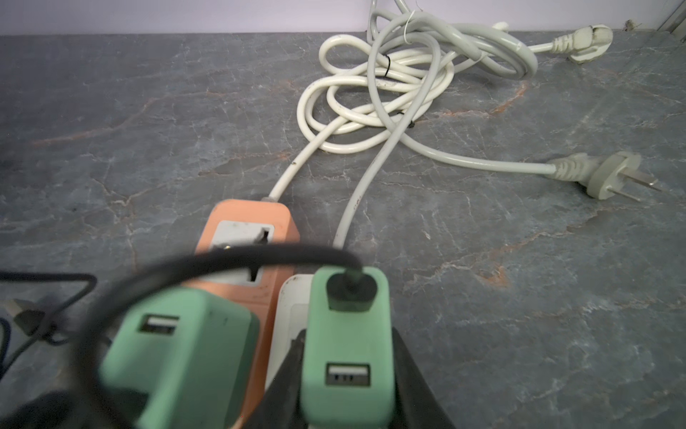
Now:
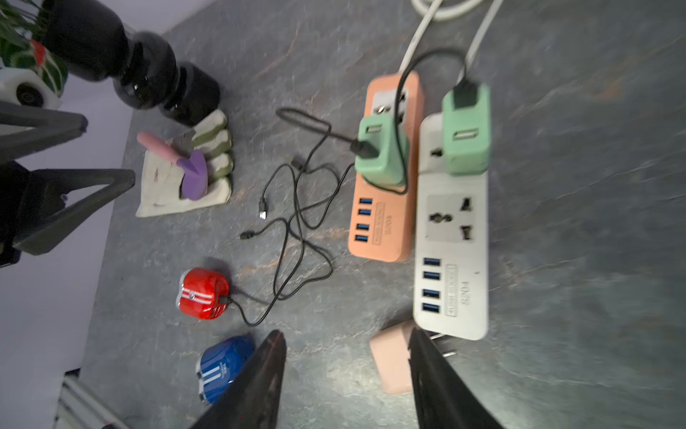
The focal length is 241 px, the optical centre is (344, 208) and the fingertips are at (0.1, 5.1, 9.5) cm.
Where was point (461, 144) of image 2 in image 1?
[339, 397]
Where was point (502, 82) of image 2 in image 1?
[393, 240]
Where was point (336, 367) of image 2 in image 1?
out of view
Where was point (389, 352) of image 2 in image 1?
out of view
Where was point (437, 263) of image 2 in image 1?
out of view
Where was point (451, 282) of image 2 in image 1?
out of view
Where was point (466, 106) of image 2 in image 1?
[351, 306]
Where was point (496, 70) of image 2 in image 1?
[386, 224]
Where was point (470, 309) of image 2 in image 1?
out of view
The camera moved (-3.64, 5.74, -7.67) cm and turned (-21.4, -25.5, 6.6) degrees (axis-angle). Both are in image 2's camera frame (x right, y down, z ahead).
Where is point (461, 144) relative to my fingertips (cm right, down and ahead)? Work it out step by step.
Match in image 1: (339, 397)
Lens distortion: small
Corrected for the turn = (339, 397) rotated by (21.4, 25.5, -6.6) degrees = (460, 284)
Shift in y = 284 − 144 = 140 px
Pixels from centre = 284 − 208 = 76 px
Depth = (focal length × move down − pixels from centre × move ahead) ÷ shift = (241 × 5.74 − 76 × (-7.67)) ÷ 140 = (1383.34 − (-582.92)) ÷ 140 = 1966.26 ÷ 140 = 14.0 cm
Right of the camera ≈ 6.8 cm
Down from the camera ≈ -3.5 cm
Offset = (right, down, depth) − fingertips = (6.8, -3.5, 14.0) − (0.1, 5.1, 9.5) = (6.7, -8.6, 4.5) cm
Between the fingers? no
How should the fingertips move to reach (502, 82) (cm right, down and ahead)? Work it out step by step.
Match in image 1: (393, 240)
Lens distortion: small, but non-square pixels can throw off triangulation
Estimated depth ≈ 20.9 cm
Right of the camera ≈ 13.7 cm
Down from the camera ≈ -10.2 cm
Offset = (right, down, depth) − fingertips = (13.7, -10.2, 20.9) − (0.1, 5.1, 9.5) = (13.6, -15.3, 11.4) cm
Between the fingers? no
